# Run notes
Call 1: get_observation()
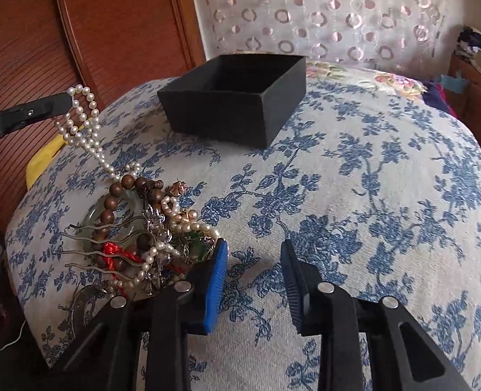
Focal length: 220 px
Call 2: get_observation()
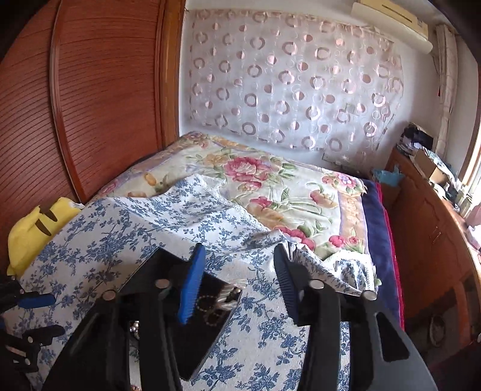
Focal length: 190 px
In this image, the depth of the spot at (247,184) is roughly 38.1 inches.
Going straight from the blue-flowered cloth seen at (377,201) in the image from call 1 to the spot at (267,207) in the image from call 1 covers 3.4 inches.
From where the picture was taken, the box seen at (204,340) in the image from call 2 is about 5.8 inches away.
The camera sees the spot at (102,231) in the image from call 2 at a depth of 11.8 inches.
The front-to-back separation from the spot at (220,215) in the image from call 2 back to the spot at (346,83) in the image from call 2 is 22.0 inches.
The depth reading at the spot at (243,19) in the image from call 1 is 62.2 inches.
